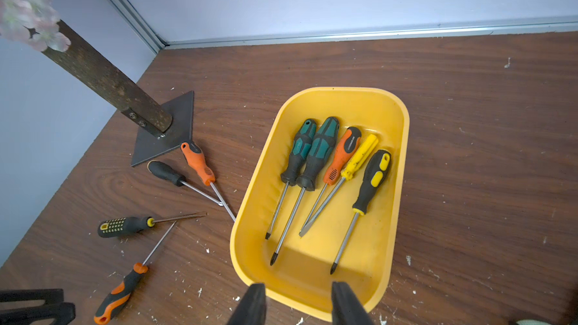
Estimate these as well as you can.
Would the fingertips overshoot the level of the yellow-handled screwdriver at (366, 148) were the gripper moved 0.5 m forward along its axis?
Options: Yes | No
=> Yes
For the gripper to line itself up with the thin screwdriver at (379, 166), does it need to move left or right?
Options: left | right
=> right
If the yellow-handled screwdriver at (366, 148) were picked up and set down at the orange-and-black screwdriver at (118, 298), which way would it have moved across the image: left or right?
Options: left | right
=> left
Reply with right or left: which side of the yellow storage box at (297, 280) is the orange-and-black screwdriver at (118, 298) on in the image?
Options: left | right
=> left
If the robot picked up the thin screwdriver at (379, 166), which way would it have to carry it in the image to reach the orange-and-black screwdriver at (118, 298), down or up?
Options: down | up
=> down
